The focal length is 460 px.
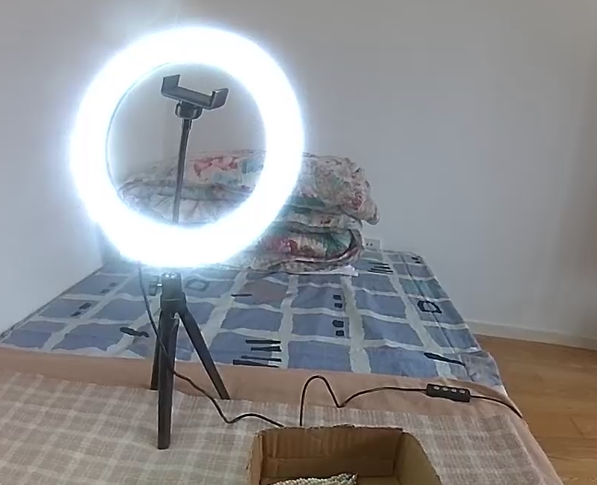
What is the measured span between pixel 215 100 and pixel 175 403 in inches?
15.37

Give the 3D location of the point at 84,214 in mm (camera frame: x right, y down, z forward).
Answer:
(-590, -110, 1185)

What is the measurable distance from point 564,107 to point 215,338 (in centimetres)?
159.1

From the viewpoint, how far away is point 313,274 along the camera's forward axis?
1.29m

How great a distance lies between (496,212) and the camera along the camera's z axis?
170.3 cm

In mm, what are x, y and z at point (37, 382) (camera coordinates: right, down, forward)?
(-410, 181, 605)

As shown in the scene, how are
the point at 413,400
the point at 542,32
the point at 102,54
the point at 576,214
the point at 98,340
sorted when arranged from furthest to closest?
the point at 576,214, the point at 542,32, the point at 102,54, the point at 98,340, the point at 413,400

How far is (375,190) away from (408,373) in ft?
3.55

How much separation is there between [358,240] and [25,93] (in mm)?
943

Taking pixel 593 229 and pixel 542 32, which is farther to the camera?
pixel 593 229

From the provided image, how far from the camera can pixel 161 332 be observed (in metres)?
0.53

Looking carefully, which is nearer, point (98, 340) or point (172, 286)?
point (172, 286)

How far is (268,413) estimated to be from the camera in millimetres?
574

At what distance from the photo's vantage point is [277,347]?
32.12 inches

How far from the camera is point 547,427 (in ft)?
3.68

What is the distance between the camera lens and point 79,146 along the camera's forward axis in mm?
482

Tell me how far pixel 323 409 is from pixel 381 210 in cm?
123.8

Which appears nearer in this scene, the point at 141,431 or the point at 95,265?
the point at 141,431

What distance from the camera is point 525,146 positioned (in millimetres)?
1641

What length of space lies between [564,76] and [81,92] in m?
1.68

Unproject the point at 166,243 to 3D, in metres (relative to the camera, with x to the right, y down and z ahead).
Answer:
(-0.148, -0.004, 0.507)

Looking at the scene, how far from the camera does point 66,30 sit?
36.90 inches

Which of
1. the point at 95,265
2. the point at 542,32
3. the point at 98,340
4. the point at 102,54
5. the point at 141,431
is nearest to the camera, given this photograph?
the point at 141,431
